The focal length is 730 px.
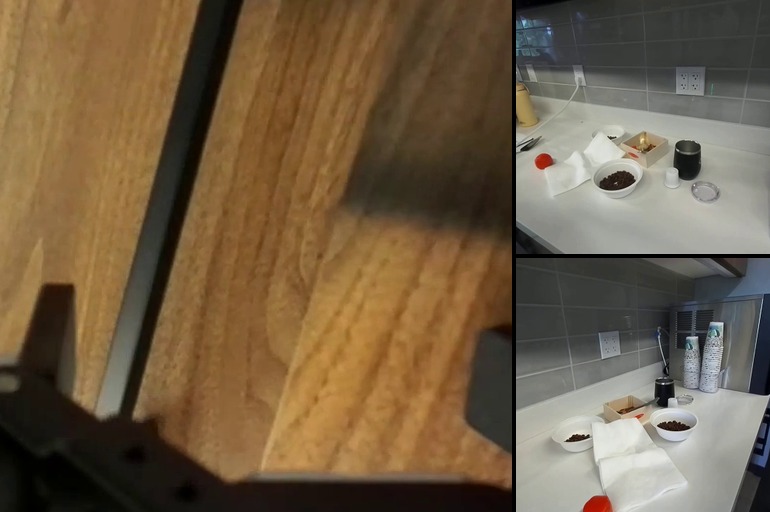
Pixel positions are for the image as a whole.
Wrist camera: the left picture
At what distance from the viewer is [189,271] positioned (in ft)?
0.840

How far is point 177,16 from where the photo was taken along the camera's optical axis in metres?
0.254

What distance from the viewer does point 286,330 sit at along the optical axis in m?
0.245

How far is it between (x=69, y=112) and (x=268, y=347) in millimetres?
115

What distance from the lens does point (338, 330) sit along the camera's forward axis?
23.9 centimetres

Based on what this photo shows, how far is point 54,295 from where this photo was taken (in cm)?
14.3

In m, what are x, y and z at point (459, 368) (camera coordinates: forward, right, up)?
(0.227, 0.058, -0.032)

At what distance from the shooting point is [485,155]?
22.2cm

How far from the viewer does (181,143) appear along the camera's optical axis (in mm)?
218

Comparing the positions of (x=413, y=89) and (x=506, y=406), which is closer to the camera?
(x=506, y=406)

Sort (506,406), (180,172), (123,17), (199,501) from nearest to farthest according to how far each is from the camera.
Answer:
(199,501), (506,406), (180,172), (123,17)

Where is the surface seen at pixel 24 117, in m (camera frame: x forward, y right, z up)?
(0.279, -0.092, 0.055)

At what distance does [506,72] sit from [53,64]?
159 mm

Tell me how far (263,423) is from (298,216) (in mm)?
69

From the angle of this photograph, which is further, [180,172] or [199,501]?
[180,172]

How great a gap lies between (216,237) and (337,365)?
57 millimetres

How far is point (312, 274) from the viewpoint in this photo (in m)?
0.241

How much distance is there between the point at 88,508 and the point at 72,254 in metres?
0.193

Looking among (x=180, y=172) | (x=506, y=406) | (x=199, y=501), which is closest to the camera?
(x=199, y=501)

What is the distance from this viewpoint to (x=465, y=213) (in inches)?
8.84

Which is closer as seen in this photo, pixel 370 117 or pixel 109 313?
pixel 370 117

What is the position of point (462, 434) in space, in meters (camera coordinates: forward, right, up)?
(0.228, 0.058, -0.051)

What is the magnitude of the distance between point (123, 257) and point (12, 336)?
6.2cm
